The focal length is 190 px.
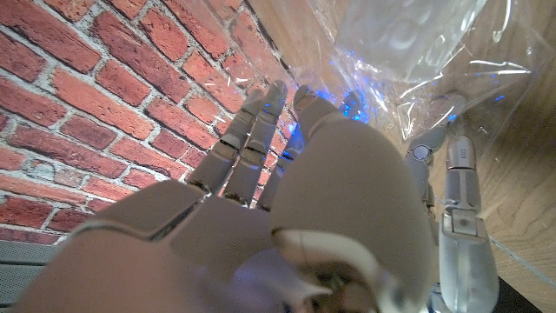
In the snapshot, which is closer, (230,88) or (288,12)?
(288,12)

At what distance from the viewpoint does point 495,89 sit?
0.489ft

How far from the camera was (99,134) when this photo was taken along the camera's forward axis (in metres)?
0.455

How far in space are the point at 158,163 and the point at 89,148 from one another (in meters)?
0.145

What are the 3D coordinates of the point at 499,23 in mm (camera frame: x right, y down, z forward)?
(134, -79, 118)

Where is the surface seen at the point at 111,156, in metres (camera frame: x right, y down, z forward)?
(-0.435, -0.015, 0.495)

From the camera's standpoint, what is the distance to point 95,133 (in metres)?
0.451

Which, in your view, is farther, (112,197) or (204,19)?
(112,197)

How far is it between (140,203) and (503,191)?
0.352 metres

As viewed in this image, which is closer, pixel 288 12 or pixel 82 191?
pixel 288 12

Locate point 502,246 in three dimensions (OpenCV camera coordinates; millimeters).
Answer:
(384, 134, 336)

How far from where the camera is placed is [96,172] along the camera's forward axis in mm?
501

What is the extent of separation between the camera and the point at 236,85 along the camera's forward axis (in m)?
0.538

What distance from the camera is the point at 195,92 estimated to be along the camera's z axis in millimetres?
498

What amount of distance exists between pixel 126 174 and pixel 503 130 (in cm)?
73.0

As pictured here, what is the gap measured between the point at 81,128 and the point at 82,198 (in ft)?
0.684

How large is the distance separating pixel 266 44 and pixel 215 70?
0.487 feet

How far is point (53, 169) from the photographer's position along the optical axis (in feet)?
1.494

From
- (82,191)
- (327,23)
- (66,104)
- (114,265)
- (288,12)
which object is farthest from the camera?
(82,191)

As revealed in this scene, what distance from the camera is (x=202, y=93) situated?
0.508m

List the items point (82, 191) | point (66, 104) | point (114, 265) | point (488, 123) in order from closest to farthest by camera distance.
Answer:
point (114, 265) < point (488, 123) < point (66, 104) < point (82, 191)

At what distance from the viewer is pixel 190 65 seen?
46.0 centimetres

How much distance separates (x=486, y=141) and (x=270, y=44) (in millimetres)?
487
